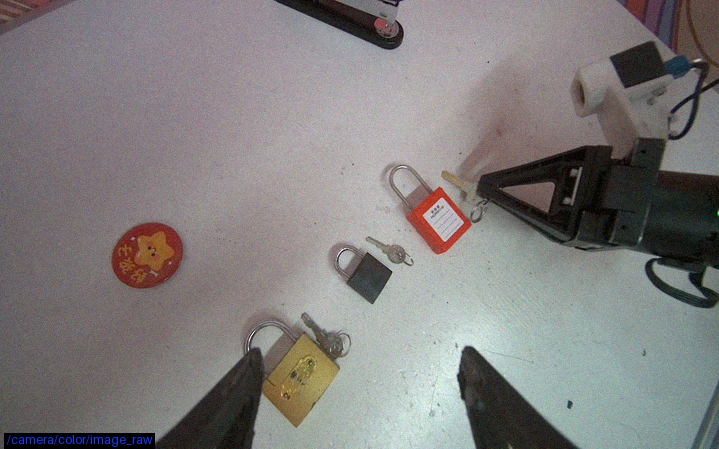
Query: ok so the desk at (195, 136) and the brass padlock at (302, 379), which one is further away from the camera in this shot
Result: desk
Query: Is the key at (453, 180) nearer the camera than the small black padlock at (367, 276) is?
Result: Nope
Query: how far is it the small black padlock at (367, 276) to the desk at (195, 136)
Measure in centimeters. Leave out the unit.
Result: 20.3
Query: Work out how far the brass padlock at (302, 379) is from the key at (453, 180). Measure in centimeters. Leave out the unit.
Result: 22.0
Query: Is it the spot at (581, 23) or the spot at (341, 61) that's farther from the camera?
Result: spot at (581, 23)
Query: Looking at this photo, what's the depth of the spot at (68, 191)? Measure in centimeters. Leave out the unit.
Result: 21.1
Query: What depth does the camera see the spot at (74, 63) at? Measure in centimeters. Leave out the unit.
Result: 23.8
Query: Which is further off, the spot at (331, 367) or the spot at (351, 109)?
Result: spot at (351, 109)
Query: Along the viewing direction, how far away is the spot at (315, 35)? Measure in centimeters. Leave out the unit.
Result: 28.3
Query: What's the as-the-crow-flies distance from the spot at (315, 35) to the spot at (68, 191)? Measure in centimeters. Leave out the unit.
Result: 26.9
